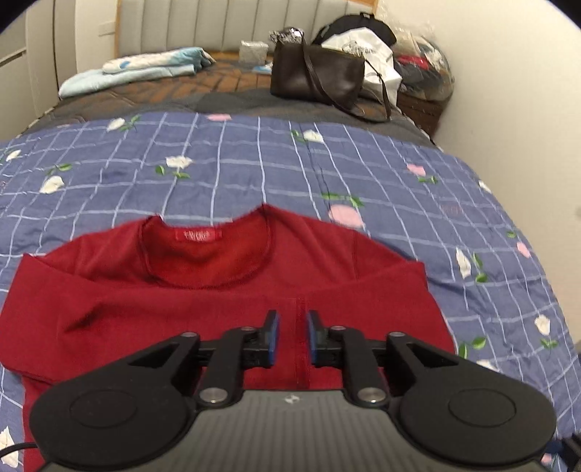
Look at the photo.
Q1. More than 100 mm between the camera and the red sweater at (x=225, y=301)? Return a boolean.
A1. True

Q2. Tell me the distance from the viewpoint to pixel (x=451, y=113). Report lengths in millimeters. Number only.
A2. 1425

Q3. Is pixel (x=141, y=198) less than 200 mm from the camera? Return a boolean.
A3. False

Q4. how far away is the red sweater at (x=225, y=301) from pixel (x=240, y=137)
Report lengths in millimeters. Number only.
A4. 337

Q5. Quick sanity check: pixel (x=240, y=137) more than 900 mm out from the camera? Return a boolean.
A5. False

